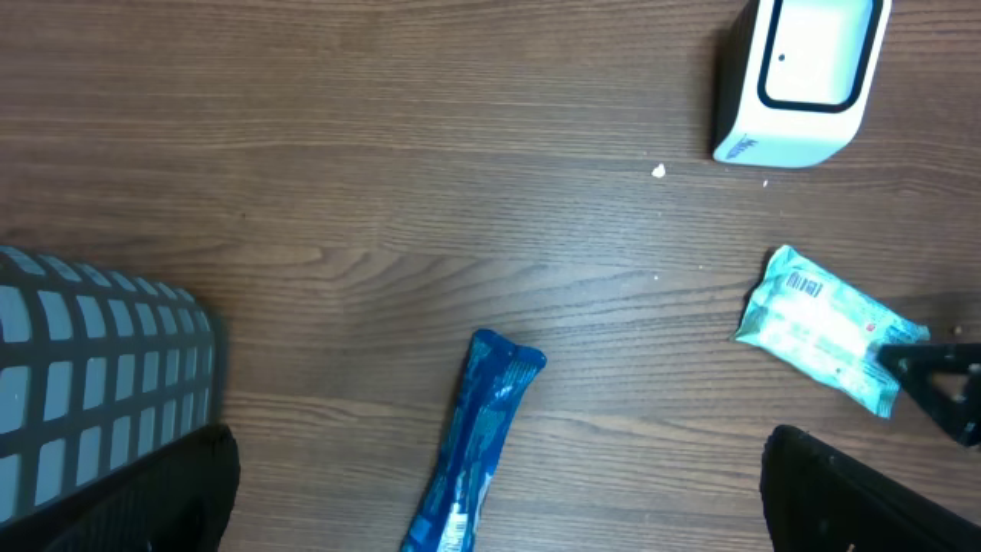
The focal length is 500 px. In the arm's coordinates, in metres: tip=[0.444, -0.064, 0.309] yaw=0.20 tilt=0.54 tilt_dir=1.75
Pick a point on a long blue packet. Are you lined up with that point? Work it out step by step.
Long blue packet: at (506, 365)
Spot straight below the gripper: (486, 354)
Gap right in the image ≈ 0.016 m
Gap up in the image ≈ -0.007 m
Image right, in the arm's axes = (cos(yaw), sin(yaw)) = (cos(0.20), sin(0.20)) = (0.980, 0.199)
Image up, in the arm's axes = (-sin(yaw), cos(yaw)) = (-0.199, 0.980)
Move = gap right × image right + gap up × image up = 0.016 × (0.980, 0.199) + (-0.007) × (-0.199, 0.980) = (0.017, -0.004) m
Target = tip + move = (0.444, -0.064) + (0.017, -0.004) = (0.461, -0.068) m
Length of the move = √(0.017² + (-0.004)²) = 0.017 m
Lined up (within 0.02 m)? 0.017 < 0.02, so yes
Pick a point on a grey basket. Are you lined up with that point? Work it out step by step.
Grey basket: at (111, 338)
Spot straight below the gripper: (486, 354)
Gap right in the image ≈ -0.195 m
Gap up in the image ≈ 0.016 m
Image right, in the arm's axes = (cos(yaw), sin(yaw)) = (cos(0.20), sin(0.20)) = (0.980, 0.199)
Image up, in the arm's axes = (-sin(yaw), cos(yaw)) = (-0.199, 0.980)
Move = gap right × image right + gap up × image up = -0.195 × (0.980, 0.199) + 0.016 × (-0.199, 0.980) = (-0.194, -0.023) m
Target = tip + move = (0.444, -0.064) + (-0.194, -0.023) = (0.250, -0.087) m
Length of the move = √((-0.194)² + (-0.023)²) = 0.195 m
Lined up (within 0.02 m)? 0.195 ≥ 0.02, so no
